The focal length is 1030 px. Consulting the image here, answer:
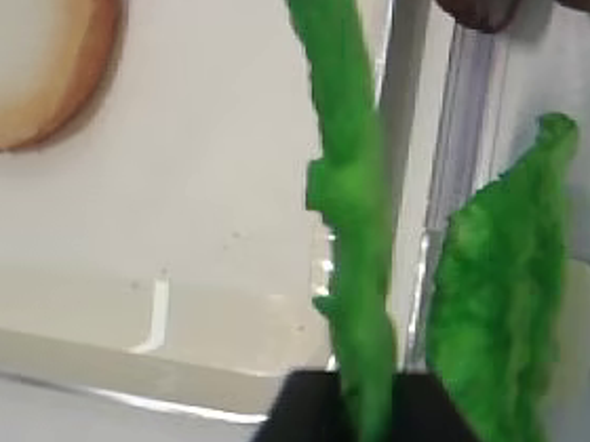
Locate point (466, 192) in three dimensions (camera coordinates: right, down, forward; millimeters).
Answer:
(54, -9, 323)

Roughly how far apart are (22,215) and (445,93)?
149mm

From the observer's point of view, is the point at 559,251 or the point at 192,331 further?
the point at 192,331

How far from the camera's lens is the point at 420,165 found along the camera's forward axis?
32.6cm

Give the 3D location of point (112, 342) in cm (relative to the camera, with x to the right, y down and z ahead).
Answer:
(-6.1, 4.1, 35.0)

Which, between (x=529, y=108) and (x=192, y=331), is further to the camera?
(x=192, y=331)

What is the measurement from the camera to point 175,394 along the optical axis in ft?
1.064

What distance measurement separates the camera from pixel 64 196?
0.353m

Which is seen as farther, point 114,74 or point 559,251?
point 114,74

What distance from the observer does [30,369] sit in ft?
1.108

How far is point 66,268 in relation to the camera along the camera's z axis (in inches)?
13.92

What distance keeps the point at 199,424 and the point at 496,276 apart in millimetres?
136

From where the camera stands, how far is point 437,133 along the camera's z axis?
325 mm

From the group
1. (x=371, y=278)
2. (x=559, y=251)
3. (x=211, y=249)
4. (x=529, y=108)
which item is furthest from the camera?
(x=211, y=249)

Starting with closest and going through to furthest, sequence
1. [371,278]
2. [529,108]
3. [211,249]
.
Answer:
1. [371,278]
2. [529,108]
3. [211,249]

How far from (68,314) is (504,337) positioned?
0.165 m

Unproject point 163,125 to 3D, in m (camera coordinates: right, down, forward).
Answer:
(-0.043, -0.032, 0.345)

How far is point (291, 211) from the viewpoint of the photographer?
1.100 ft

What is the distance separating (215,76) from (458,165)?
8.5 centimetres

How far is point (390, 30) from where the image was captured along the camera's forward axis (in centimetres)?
32.1

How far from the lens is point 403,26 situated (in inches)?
12.80

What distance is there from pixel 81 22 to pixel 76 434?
138mm

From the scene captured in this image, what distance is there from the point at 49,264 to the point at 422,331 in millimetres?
129
